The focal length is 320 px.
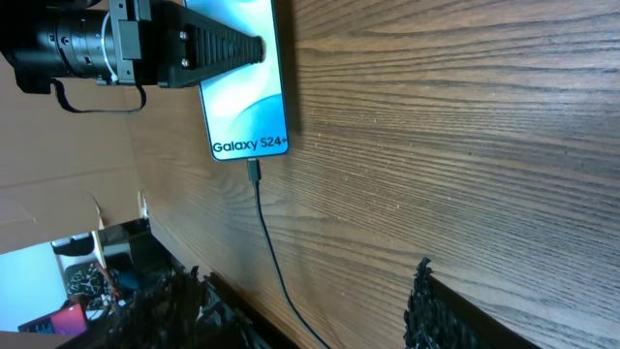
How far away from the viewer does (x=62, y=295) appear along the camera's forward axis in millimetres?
3256

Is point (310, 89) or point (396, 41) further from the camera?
point (310, 89)

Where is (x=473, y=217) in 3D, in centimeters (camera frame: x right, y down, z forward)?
(11.0, 2.9, 20.7)

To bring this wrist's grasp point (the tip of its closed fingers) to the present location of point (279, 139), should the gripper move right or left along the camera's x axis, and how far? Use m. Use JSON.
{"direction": "left", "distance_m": 0.026}

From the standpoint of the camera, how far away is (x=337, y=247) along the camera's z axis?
0.313 m

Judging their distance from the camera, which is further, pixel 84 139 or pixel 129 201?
pixel 129 201

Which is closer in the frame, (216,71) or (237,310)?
(216,71)

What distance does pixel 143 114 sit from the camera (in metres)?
0.714

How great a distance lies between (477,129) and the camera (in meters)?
0.194

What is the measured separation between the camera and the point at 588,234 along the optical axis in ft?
0.539

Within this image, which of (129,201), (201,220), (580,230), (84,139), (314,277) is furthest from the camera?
(129,201)

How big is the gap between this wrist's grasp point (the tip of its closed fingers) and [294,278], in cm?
30.1

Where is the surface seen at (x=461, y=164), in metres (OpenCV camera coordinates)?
(0.101, -0.006, 0.206)

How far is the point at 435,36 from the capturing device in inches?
7.88

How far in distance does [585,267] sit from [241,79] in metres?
0.271

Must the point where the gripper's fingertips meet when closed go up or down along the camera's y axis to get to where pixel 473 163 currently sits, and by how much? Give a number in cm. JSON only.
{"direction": "up", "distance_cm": 4.1}

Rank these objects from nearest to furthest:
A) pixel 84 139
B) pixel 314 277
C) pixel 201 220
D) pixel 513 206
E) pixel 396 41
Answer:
1. pixel 513 206
2. pixel 396 41
3. pixel 314 277
4. pixel 201 220
5. pixel 84 139

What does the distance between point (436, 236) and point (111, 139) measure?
84.7cm

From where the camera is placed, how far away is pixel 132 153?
846mm

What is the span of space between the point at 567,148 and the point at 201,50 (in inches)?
10.24

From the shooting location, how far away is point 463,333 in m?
0.065

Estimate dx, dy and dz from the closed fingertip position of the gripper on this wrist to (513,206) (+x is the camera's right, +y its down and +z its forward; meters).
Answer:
(0.124, -0.014, 0.093)

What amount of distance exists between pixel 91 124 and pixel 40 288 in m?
3.468

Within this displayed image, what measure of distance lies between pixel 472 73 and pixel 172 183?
60.7cm

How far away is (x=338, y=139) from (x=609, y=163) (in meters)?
0.178

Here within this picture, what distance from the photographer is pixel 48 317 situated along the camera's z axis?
215.2 centimetres

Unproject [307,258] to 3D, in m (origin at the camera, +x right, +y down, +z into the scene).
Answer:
(0.000, 0.096, 0.353)
